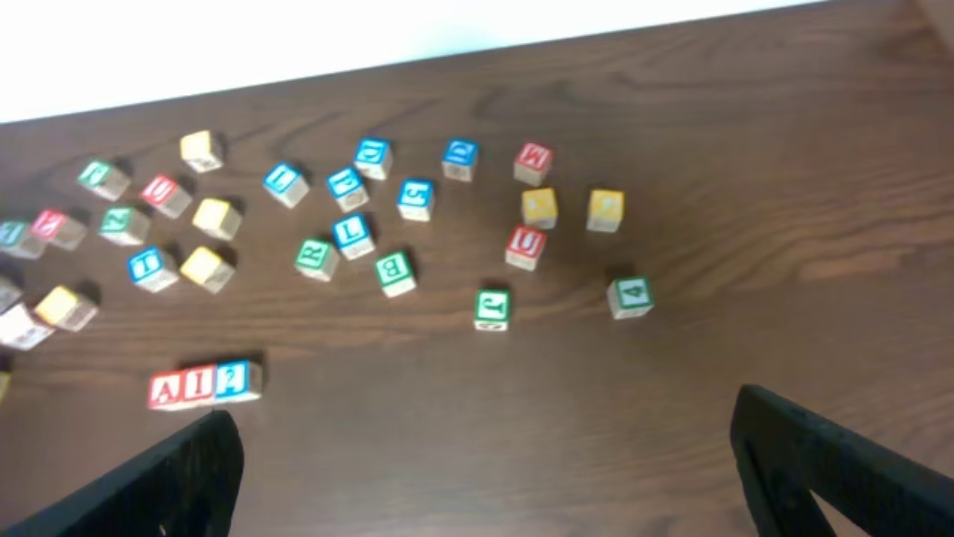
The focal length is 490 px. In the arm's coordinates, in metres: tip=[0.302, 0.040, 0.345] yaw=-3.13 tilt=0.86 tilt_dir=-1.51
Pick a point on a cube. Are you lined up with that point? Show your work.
Cube: pixel (392, 267)
Spot straight below the gripper: (498, 478)
Gap right in the picture: about -0.096 m
Gap up in the picture: about 0.184 m
Picture right, in the arm's axes = (cos(yaw), sin(yaw)) = (cos(-3.13), sin(-3.13)) = (-1.000, -0.012)
Picture up, in the arm's axes = (-sin(yaw), cos(yaw)) = (0.012, -1.000)
Move = gap right * picture right + gap up * picture up = -0.096 * (-1.000, -0.012) + 0.184 * (0.012, -1.000) = (0.098, -0.183) m
Goal = tip + move = (0.302, 0.040) + (0.098, -0.183) = (0.400, -0.143) m
Distance to move = sqrt(0.098^2 + (-0.183)^2) = 0.208 m
Lined up (within 0.02 m)? 0.208 >= 0.02, so no
